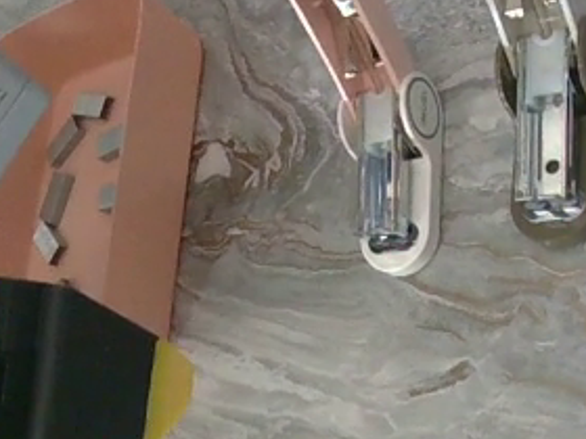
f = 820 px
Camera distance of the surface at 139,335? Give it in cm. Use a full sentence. In camera coordinates, the surface at 139,335 has a depth of 23.7cm.
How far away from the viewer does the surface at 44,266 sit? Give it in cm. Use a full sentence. The surface at 44,266 is at a depth of 42.0cm.
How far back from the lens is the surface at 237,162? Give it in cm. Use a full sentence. The z-distance from the camera to the surface at 237,162 is 35.0cm.
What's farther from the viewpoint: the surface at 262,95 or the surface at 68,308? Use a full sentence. Seen from the camera, of the surface at 262,95 and the surface at 68,308 the further one is the surface at 262,95.
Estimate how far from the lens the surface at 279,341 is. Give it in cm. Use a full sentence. Looking through the camera, the surface at 279,341 is about 30.9cm away.
